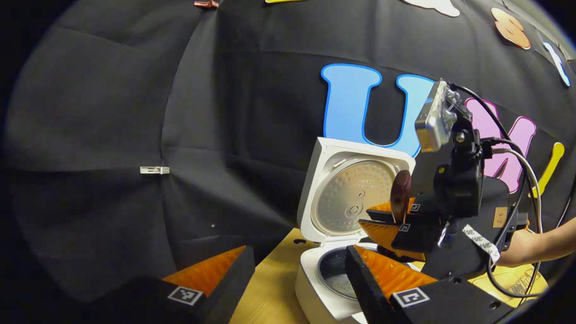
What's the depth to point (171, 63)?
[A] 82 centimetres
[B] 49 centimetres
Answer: B
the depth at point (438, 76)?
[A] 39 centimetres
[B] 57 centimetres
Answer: A
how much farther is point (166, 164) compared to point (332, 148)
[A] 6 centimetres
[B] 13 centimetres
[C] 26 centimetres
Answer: C
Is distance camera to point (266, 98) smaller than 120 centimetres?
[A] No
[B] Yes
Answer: B
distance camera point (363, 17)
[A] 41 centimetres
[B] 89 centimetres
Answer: A
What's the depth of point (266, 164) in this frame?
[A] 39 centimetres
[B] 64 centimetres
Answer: B
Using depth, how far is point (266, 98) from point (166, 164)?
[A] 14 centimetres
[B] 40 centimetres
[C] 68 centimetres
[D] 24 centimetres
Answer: B
